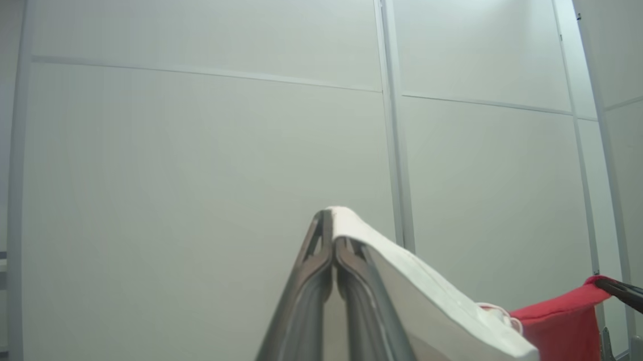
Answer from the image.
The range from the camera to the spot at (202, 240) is 526 mm.
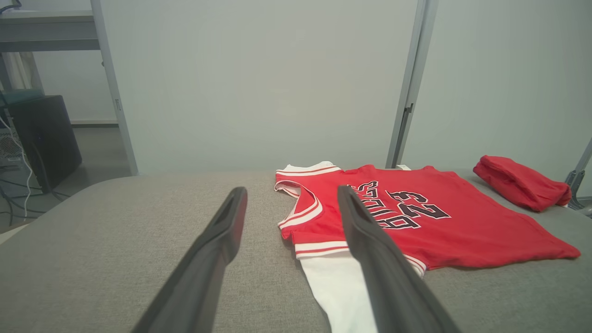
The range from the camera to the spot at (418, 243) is 303 mm.
